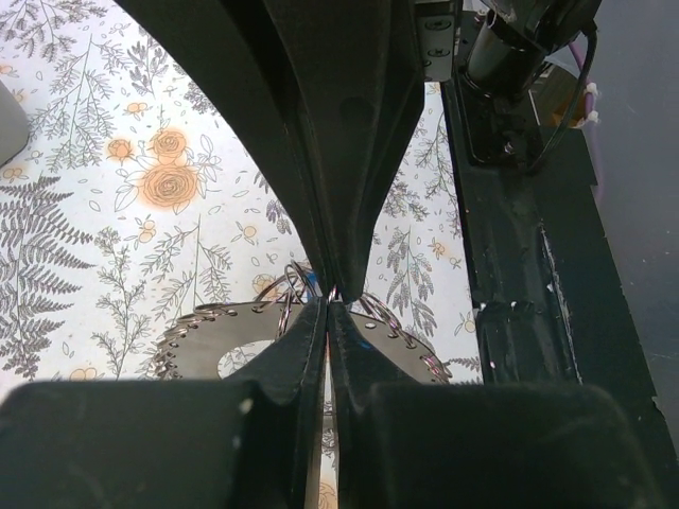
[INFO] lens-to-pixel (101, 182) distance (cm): 32.5
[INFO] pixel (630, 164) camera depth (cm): 38.0
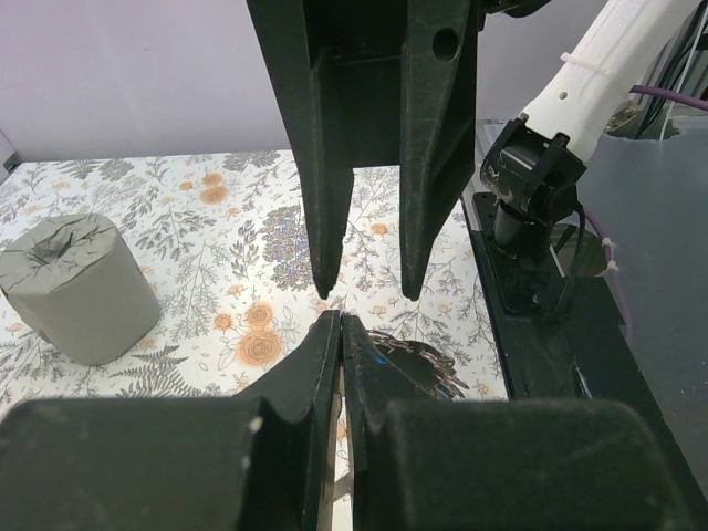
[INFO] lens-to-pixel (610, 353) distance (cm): 40.7
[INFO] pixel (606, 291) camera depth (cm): 45.8
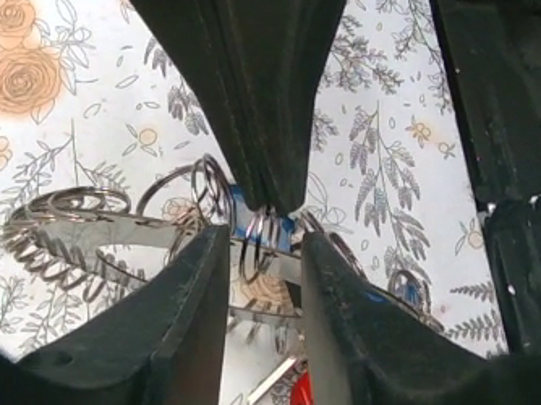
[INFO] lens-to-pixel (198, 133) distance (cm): 33.5
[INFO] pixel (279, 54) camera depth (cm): 11.6
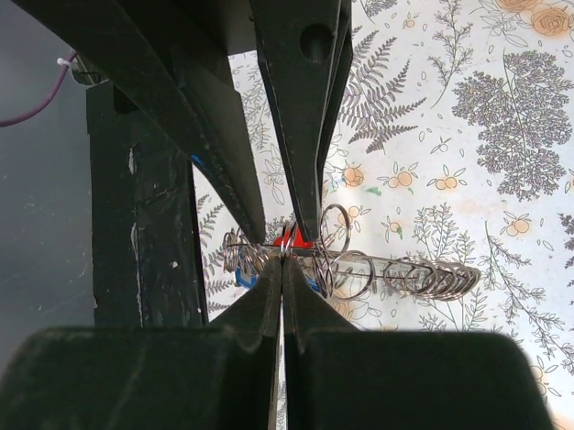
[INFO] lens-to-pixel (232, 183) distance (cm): 12.2
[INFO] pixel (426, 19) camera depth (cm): 33.9
